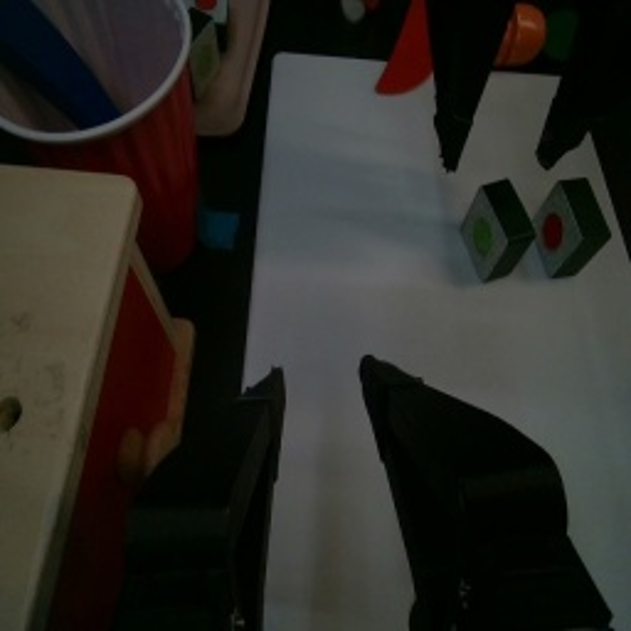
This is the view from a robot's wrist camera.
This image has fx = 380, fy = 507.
(1) Which sits further from the lens, the spot at (57, 33) or the spot at (158, 427)? Use a full sentence.
Solution: In terms of distance to the camera, between the spot at (158, 427) and the spot at (57, 33) the larger belongs to the spot at (57, 33).
(2) am i right that the spot at (163, 578) is further from camera than the spot at (289, 80)
Write 1 for yes and 0 for no.
Solution: 0
(3) Check which of the spot at (122, 454) and the spot at (23, 361) is farther from the camera. Use a full sentence.
Solution: In terms of distance to the camera, between the spot at (122, 454) and the spot at (23, 361) the larger belongs to the spot at (122, 454).
(4) distance the spot at (122, 454) and the spot at (23, 361)
Use inches. No need to be exact. Use a full sentence.
Solution: Going straight from the spot at (122, 454) to the spot at (23, 361) covers 2 inches.
(5) What's the depth to the spot at (563, 370)? Use inches. No need to be exact. Use a full sentence.
Solution: From the look of it, the spot at (563, 370) is 9 inches from the camera.
